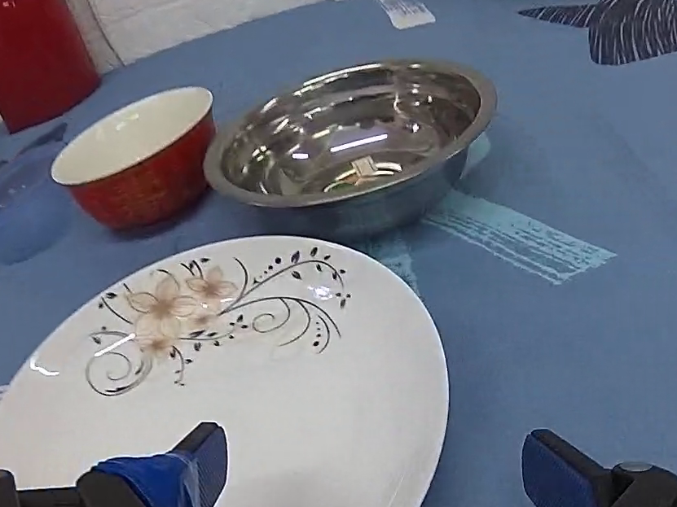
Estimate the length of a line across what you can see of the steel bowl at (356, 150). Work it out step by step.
Actual size ≈ 12.9 cm
Edges: (218, 191), (493, 113)
Size in pixels = √((493 − 218)² + (191 − 113)²) = 286 px
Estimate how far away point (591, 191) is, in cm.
27.9
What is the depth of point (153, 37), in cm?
70.0
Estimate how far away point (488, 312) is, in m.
0.236
